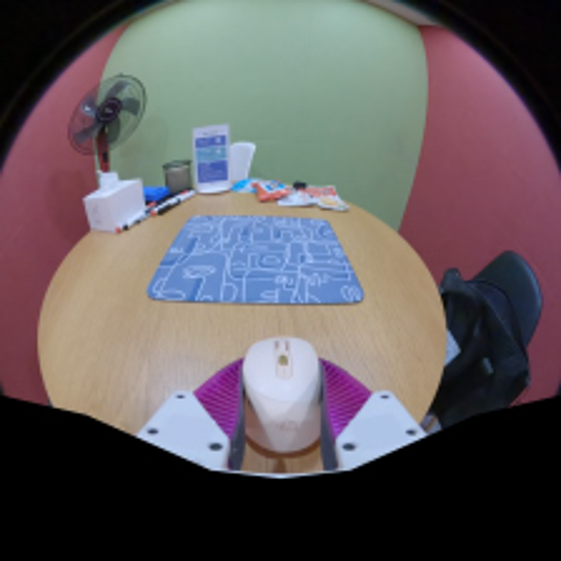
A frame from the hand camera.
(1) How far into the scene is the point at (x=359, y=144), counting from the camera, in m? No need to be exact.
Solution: about 1.18 m
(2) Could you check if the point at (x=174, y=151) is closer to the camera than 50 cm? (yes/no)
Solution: no
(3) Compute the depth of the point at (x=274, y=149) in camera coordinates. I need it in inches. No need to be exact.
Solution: about 47 in
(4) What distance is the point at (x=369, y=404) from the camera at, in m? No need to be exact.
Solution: about 0.09 m
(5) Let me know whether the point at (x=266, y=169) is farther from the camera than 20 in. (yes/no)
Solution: yes
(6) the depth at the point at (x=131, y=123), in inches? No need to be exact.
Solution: about 26 in
